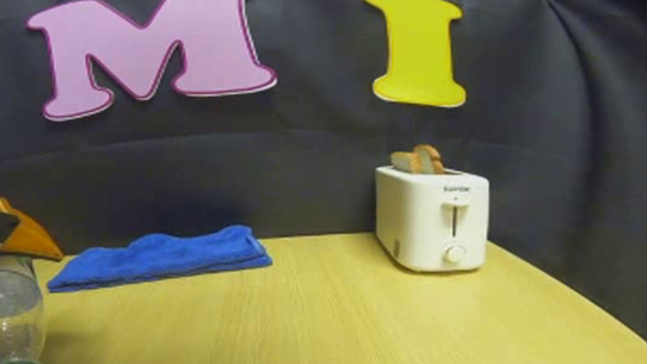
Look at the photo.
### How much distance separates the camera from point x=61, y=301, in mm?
around 432 millimetres

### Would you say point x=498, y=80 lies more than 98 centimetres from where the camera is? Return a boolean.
false

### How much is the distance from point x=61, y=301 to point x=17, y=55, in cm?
around 49.4 centimetres

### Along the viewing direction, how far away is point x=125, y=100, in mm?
around 559 millimetres

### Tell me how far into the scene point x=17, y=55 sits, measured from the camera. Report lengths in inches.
around 18.7 inches

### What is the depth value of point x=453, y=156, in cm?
around 72.6 centimetres

